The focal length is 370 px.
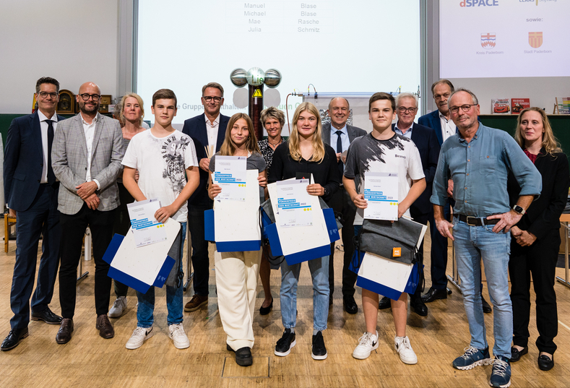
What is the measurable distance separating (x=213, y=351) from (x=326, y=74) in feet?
13.6

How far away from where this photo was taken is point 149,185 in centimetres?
233

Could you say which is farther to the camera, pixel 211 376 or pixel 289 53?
pixel 289 53

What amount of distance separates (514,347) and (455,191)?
1.02m

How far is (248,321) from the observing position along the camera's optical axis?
2235 millimetres

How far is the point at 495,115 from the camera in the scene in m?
6.02

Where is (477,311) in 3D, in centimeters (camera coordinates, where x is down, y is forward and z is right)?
(66, 207, 108)

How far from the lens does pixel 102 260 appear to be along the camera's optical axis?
252cm

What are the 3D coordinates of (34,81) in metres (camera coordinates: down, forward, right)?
(-2.08, 6.86, -4.64)

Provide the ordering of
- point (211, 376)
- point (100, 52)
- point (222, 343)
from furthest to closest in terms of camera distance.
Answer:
1. point (100, 52)
2. point (222, 343)
3. point (211, 376)

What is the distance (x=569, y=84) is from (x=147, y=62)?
668 cm

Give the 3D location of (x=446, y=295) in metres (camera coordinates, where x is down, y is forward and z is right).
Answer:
(0.89, 3.23, 1.41)

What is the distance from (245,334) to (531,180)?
177 centimetres

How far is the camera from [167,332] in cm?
257

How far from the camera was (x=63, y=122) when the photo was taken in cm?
246

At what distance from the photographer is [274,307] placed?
305cm

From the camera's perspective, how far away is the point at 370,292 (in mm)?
2270

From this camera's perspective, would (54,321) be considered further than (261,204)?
Yes

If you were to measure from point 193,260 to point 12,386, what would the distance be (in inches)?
55.1

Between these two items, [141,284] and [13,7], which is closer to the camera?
[141,284]

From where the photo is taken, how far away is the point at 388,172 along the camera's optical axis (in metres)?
2.15

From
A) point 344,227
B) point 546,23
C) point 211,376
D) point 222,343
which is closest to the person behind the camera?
point 211,376

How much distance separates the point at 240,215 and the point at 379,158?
888 millimetres
